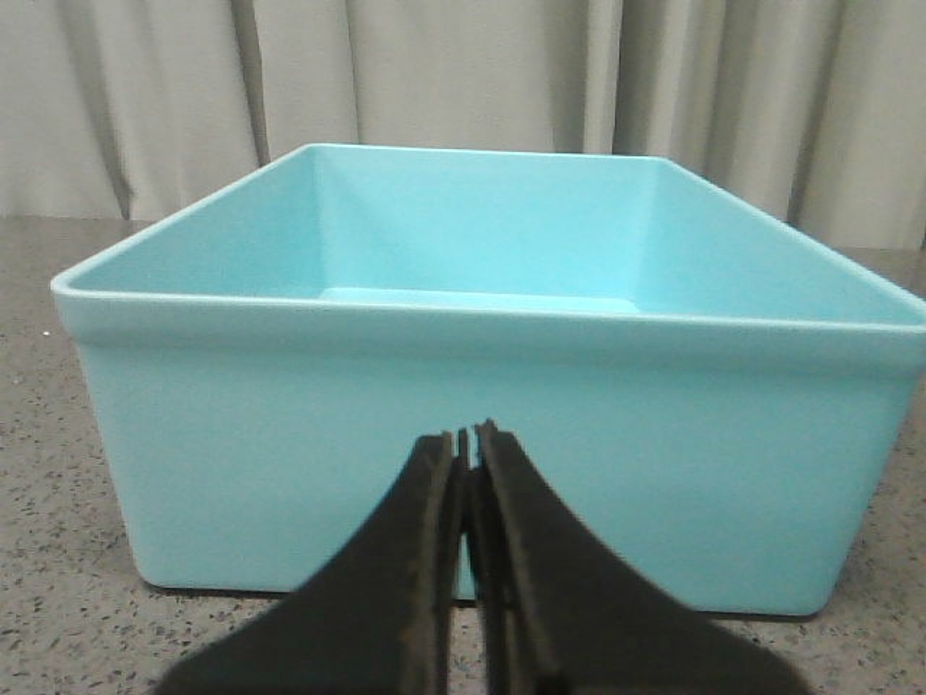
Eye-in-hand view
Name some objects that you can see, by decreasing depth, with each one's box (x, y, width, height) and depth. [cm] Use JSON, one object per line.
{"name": "white curtain", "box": [0, 0, 926, 248], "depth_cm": 67.1}
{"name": "light blue plastic bin", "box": [52, 145, 874, 469], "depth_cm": 18.8}

